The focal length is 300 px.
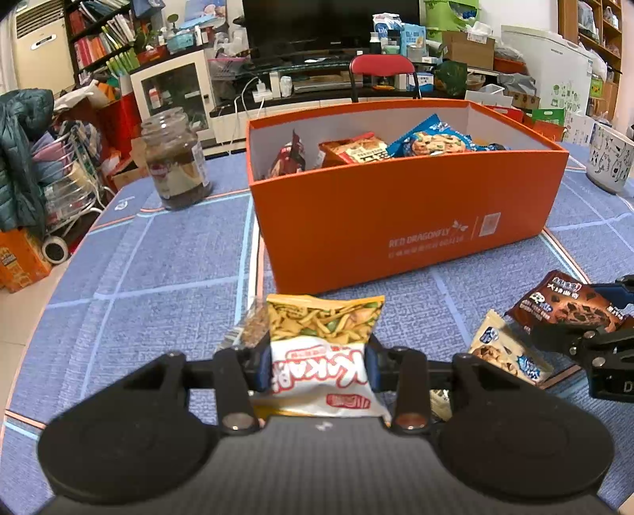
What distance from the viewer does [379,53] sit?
1.306 m

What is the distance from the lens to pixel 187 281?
0.262 meters

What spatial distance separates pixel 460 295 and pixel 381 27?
1679 millimetres

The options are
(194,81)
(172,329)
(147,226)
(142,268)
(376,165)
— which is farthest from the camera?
(194,81)

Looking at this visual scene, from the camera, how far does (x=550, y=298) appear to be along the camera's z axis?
6.23 inches

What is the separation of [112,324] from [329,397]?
237 mm

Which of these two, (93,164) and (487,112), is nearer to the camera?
(487,112)

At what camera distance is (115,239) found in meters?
0.337

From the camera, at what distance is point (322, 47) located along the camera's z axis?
1.397m

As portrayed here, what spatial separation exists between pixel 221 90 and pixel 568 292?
176.1 centimetres

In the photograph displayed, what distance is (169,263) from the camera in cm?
28.4

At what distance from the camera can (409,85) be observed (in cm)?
131.4

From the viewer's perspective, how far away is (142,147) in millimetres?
1177

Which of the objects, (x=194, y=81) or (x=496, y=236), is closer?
(x=496, y=236)

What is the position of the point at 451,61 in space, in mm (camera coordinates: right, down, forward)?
(649, -1052, 1177)

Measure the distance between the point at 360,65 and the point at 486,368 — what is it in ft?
4.498

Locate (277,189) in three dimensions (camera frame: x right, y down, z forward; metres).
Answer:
(-0.029, -0.043, 0.167)

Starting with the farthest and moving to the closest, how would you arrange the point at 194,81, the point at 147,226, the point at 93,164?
the point at 194,81 → the point at 93,164 → the point at 147,226

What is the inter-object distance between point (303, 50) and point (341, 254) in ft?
5.672

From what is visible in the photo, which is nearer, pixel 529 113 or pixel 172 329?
pixel 172 329

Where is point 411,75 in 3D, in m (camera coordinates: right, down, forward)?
(0.438, -0.972, 1.259)

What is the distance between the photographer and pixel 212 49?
4.036 feet

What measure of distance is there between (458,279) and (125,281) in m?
0.334
